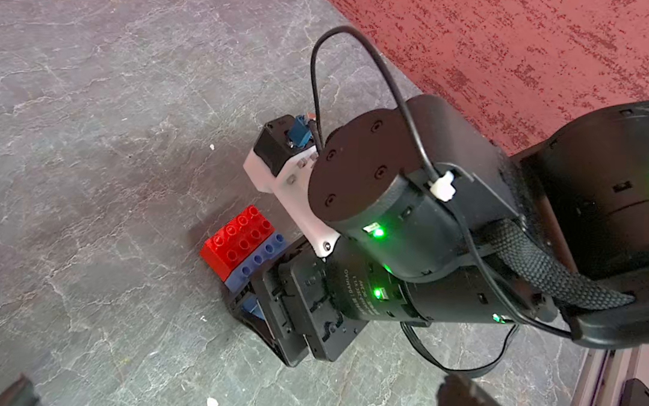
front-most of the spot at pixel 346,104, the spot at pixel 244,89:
the spot at pixel 244,89
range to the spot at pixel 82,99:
14.7 inches
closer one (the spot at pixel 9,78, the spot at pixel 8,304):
the spot at pixel 8,304
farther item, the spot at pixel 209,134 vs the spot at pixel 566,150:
the spot at pixel 209,134
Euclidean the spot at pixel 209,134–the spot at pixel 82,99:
5.5 inches
